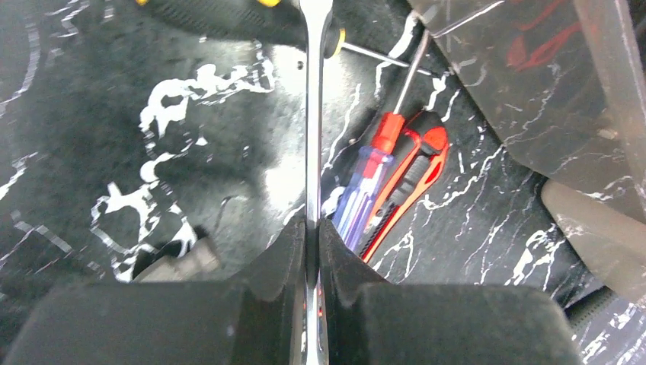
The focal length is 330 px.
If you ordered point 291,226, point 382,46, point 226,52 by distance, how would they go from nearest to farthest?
point 291,226 → point 226,52 → point 382,46

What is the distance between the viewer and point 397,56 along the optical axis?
0.181 meters

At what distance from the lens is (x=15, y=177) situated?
0.139 meters

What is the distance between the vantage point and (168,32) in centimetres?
13.9

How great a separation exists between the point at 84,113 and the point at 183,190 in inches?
2.11

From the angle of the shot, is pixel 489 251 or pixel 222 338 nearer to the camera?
pixel 222 338

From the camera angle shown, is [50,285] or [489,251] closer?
[50,285]

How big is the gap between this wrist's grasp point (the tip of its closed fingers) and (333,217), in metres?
0.041

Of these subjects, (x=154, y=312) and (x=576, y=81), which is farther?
(x=576, y=81)

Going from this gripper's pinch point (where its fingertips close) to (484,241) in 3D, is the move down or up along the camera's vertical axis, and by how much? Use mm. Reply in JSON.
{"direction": "down", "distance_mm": 29}

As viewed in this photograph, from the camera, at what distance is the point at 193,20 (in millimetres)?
141

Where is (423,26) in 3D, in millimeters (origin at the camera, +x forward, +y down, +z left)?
(178, -87, -58)

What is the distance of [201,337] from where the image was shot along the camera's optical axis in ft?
0.099

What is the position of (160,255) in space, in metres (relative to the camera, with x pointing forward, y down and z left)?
(0.175, 0.037, 0.084)

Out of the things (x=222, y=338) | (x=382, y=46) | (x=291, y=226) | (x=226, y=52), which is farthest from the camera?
(x=382, y=46)

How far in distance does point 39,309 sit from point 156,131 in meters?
0.134

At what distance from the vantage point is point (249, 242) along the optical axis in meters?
0.193

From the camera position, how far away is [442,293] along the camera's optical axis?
0.033 meters

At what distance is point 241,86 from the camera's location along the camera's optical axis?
0.519ft

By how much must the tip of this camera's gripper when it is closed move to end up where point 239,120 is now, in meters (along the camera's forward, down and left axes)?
(0.015, -0.050, 0.036)

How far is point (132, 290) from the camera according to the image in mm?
33

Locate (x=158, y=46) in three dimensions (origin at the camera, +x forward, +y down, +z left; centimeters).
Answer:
(14.0, -6.0, 6.8)

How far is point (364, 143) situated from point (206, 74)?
9.2 cm

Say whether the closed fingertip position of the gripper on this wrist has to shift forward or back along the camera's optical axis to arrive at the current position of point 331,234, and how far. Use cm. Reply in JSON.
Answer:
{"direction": "back", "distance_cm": 3.2}

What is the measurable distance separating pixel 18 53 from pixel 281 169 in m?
0.118

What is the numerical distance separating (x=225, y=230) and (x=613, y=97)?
182mm

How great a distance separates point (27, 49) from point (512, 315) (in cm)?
17.3
